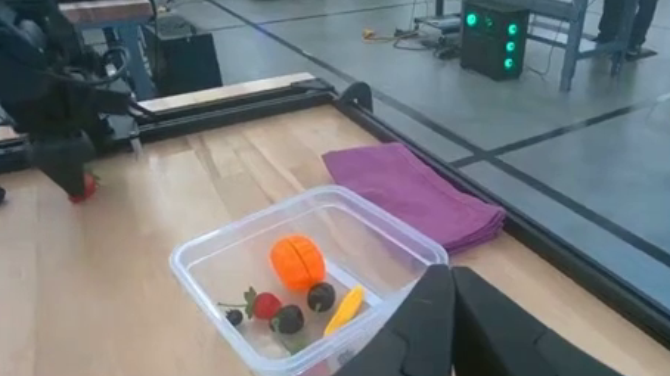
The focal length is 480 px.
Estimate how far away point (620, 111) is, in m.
3.050
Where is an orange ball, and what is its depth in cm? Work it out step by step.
Position in the image: (297, 261)
Edge pixels: (285, 236), (311, 288)
Size in pixels = √((311 − 285)² + (288 − 236)²) = 58 px
Real size ≈ 5.2 cm
Depth = focal length × real size ÷ size in pixels = 480 × 5.2 ÷ 58 = 43.0 cm
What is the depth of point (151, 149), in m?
0.687
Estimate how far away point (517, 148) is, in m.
2.626
